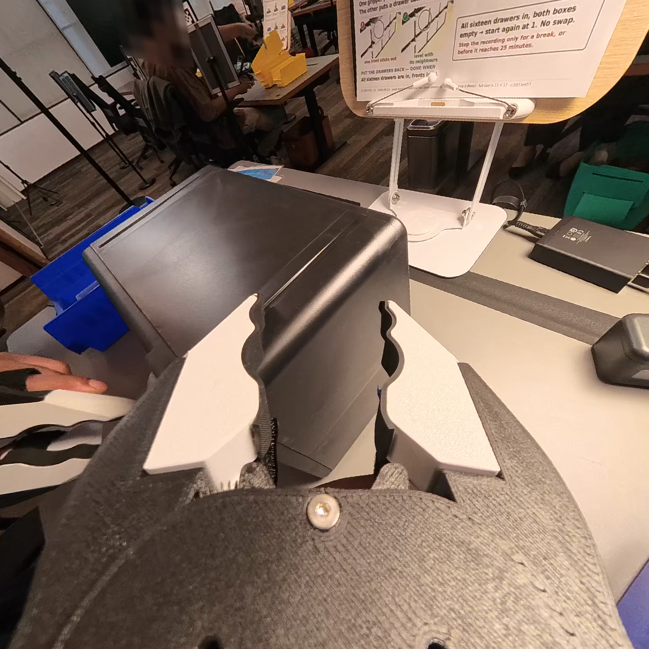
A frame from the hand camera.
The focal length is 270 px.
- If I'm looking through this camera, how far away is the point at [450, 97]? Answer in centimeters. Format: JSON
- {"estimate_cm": 33.5}
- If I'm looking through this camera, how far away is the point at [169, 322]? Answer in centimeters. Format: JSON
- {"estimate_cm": 16.6}
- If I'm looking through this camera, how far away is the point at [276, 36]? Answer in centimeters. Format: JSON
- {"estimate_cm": 207.2}
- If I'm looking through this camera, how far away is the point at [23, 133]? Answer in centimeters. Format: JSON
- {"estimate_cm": 465.5}
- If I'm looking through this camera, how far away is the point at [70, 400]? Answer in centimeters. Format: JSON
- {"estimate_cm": 20.5}
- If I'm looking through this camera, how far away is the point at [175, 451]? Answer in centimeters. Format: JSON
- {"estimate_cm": 6.4}
